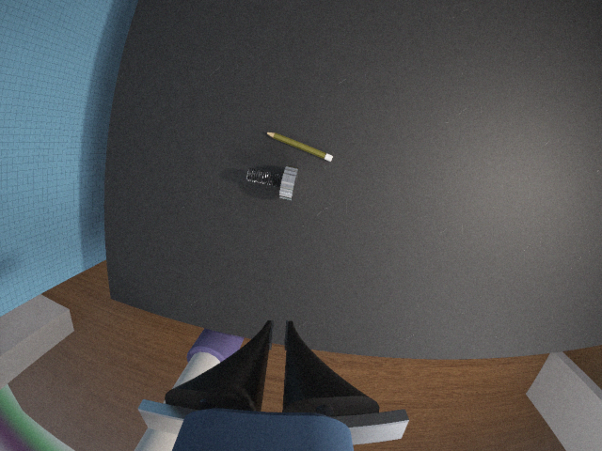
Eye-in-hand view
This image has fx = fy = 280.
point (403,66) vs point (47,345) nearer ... point (403,66)
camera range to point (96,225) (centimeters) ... 62.2
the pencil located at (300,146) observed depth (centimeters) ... 39.1
